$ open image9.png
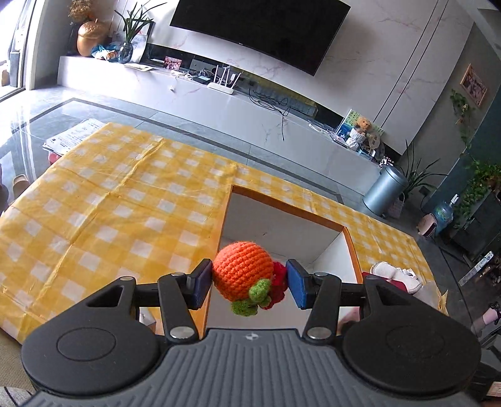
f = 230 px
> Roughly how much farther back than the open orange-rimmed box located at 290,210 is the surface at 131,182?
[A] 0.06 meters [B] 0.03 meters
A
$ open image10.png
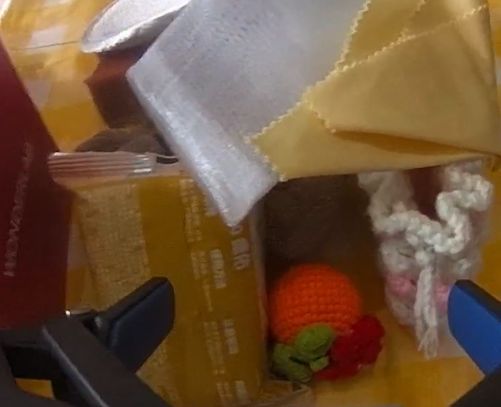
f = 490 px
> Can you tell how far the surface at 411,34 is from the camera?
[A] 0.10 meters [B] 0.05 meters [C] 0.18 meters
C
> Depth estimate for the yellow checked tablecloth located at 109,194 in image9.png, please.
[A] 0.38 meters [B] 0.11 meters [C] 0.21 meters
A
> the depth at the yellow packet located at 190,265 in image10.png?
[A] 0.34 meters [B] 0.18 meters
B
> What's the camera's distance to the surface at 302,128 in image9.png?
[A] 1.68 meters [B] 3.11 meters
A
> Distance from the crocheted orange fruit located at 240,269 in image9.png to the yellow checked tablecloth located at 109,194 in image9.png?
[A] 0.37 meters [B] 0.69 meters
A
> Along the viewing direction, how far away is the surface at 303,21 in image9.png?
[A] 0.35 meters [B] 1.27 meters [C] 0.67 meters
B
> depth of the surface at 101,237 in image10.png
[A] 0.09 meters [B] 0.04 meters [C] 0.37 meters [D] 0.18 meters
D
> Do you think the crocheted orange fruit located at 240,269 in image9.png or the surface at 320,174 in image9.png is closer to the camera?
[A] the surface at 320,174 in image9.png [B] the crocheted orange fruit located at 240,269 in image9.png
B
